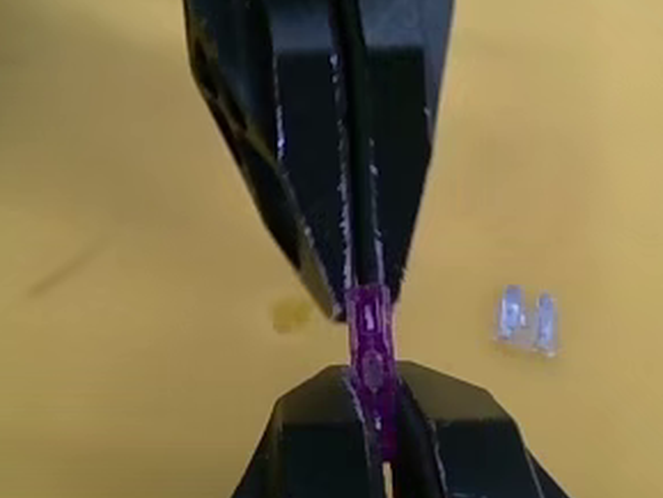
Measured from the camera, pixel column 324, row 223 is 107 mm away.
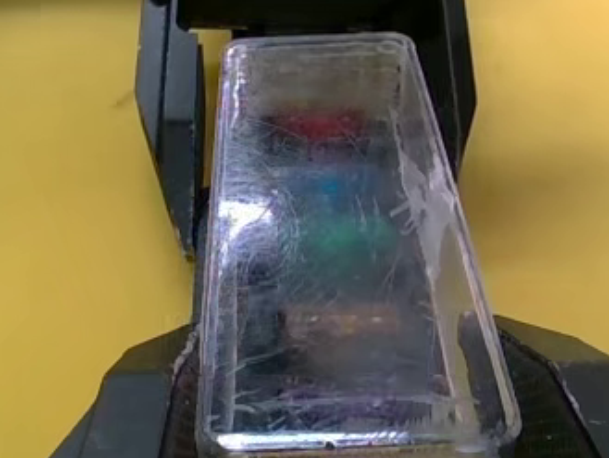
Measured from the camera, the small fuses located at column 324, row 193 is 111 mm away.
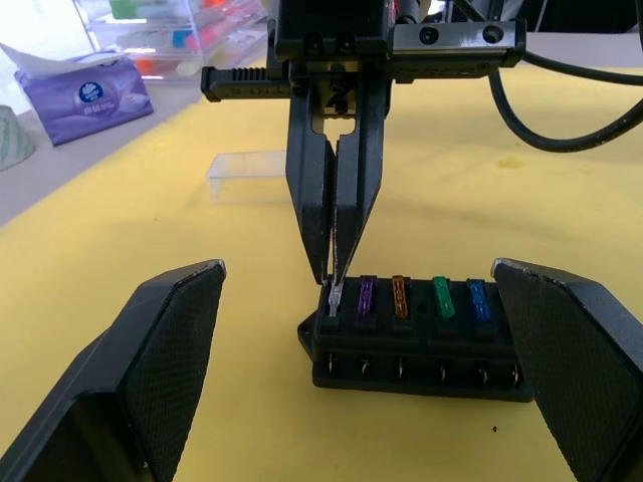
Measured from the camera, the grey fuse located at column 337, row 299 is 170 mm away.
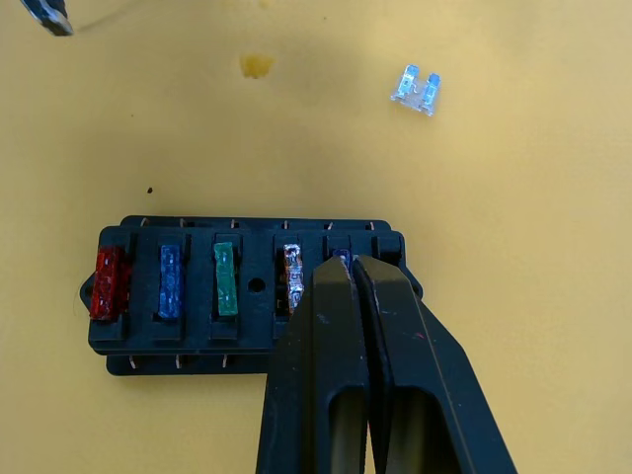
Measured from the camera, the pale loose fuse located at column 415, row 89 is 157 mm away.
